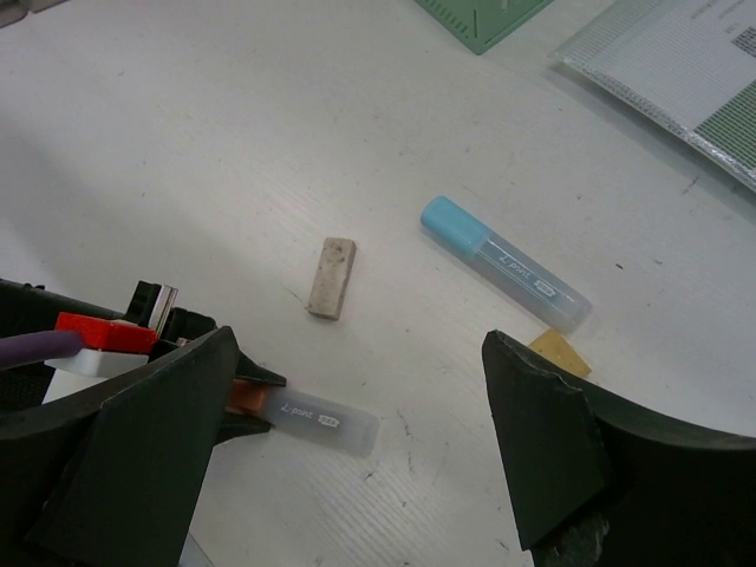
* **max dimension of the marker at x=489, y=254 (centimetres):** 11.7
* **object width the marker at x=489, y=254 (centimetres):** 2.5
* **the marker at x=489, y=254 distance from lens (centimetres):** 28.7
